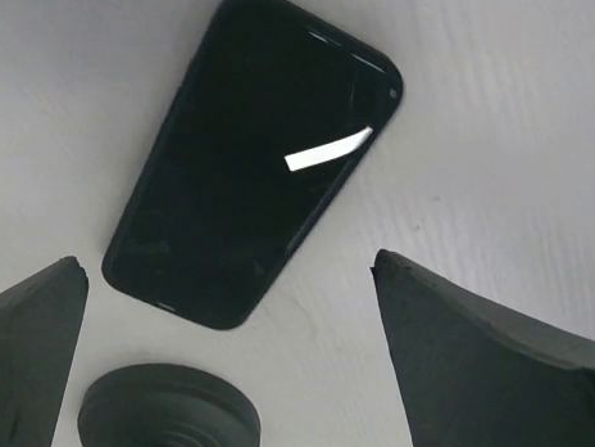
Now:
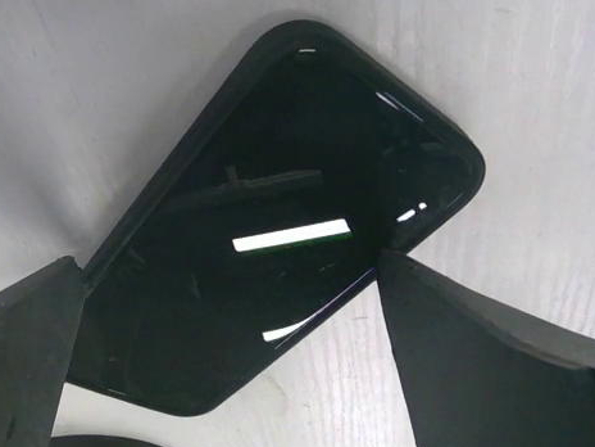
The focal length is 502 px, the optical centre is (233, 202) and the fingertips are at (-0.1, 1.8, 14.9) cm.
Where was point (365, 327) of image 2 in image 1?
[362, 243]
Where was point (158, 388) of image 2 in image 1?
[201, 305]
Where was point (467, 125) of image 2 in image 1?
[386, 48]
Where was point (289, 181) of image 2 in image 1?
[261, 114]
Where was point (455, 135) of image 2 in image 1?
[377, 57]
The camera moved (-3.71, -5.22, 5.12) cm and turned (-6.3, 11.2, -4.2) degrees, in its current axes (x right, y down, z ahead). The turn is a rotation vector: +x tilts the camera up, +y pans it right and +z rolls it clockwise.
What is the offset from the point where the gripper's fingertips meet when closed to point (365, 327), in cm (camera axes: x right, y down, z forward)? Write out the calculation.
In image 1: (362, 243)
Lens distortion: small
Without the rotation = (362, 243) rotated by (6.3, -11.2, 4.2) degrees = (260, 193)
Disparity in y = 193 - 327 = -134 px
Pixels from centre = 193 - 202 = -9 px
Depth = (focal length * move down - pixels from centre * move ahead) / disparity = (502 * (-5.22) - (-9) * 5.12) / (-134) = (-2620.44 - (-46.08)) / (-134) = -2574.36 / (-134) = 19.2 cm
Right of the camera = (x - centre x) * depth / focal length = (365 - 233) * 19.2 / 502 = 5.0 cm
Down from the camera = (y - centre y) * depth / focal length = (327 - 202) * 19.2 / 502 = 4.8 cm
Offset = (right, down, depth) - fingertips = (5.0, 4.8, 19.2) - (-0.1, 1.8, 14.9) = (5.1, 3.0, 4.3) cm
If I closed now, would that point be between the fingertips? no
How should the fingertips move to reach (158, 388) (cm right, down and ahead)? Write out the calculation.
In image 1: (201, 305)
Lens distortion: small
Without the rotation = (201, 305) rotated by (6.3, -11.2, 4.2) degrees = (96, 245)
Disparity in y = 245 - 388 = -143 px
Pixels from centre = 245 - 202 = 43 px
Depth = (focal length * move down - pixels from centre * move ahead) / disparity = (502 * (-5.22) - 43 * 5.12) / (-143) = (-2620.44 - 220.16) / (-143) = -2840.6 / (-143) = 19.9 cm
Right of the camera = (x - centre x) * depth / focal length = (158 - 233) * 19.9 / 502 = -3.0 cm
Down from the camera = (y - centre y) * depth / focal length = (388 - 202) * 19.9 / 502 = 7.4 cm
Offset = (right, down, depth) - fingertips = (-3.0, 7.4, 19.9) - (-0.1, 1.8, 14.9) = (-2.9, 5.6, 5.0) cm
If I closed now, would that point be between the fingertips? no
